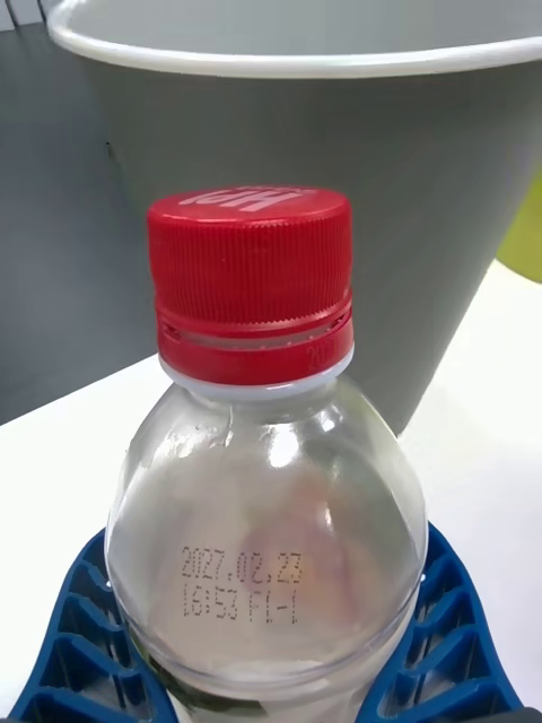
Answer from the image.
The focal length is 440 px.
hey which is further back, the surface at (387, 245) or the surface at (37, 132) The surface at (37, 132).
What's the distance to the surface at (506, 29) from the camera position? (in inches) Around 8.3 inches.
Camera distance of the surface at (88, 17)? (in inches) Around 7.1 inches.
